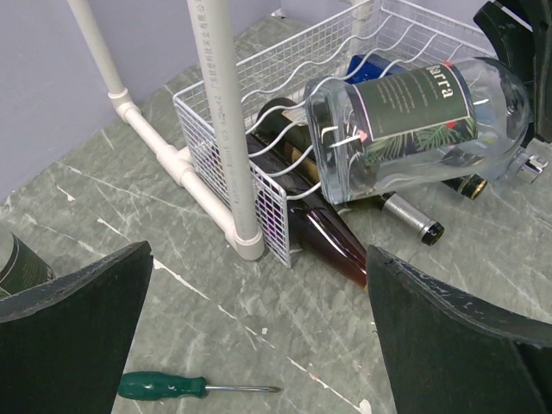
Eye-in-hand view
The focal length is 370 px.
<question>From the wrist camera's view, toward which side should the white pipe at (223,81) be moved to get in line with the gripper?
(1) left
(2) right</question>
<answer>(2) right</answer>
<question>To head to the green screwdriver at (147,385), should the white pipe at (223,81) move down or up in the image?
(1) down
(2) up</question>
<answer>(1) down</answer>
<question>Gripper needs clearance from the green screwdriver at (147,385). Right or left?
(1) right
(2) left</question>
<answer>(1) right</answer>
